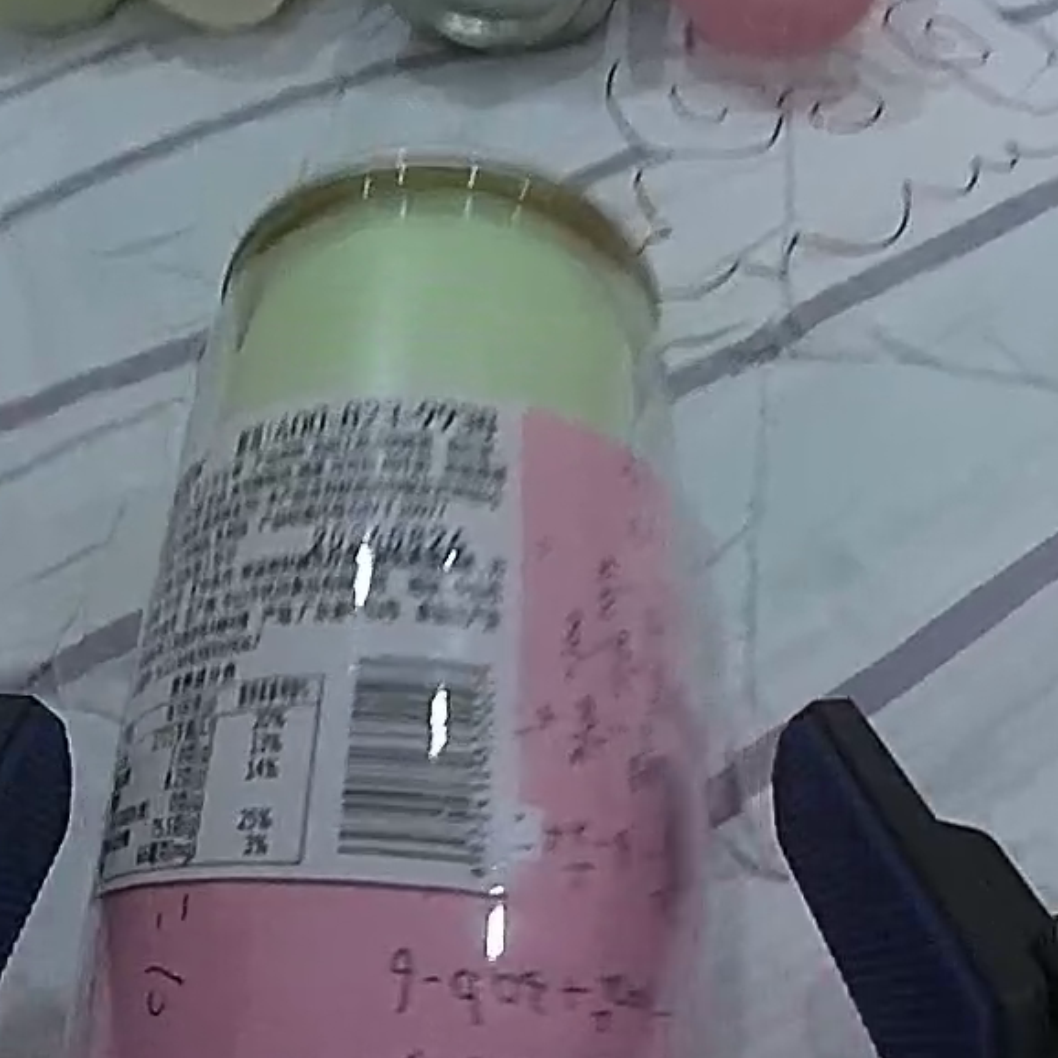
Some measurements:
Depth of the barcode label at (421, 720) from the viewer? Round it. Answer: Approximately 10 centimetres.
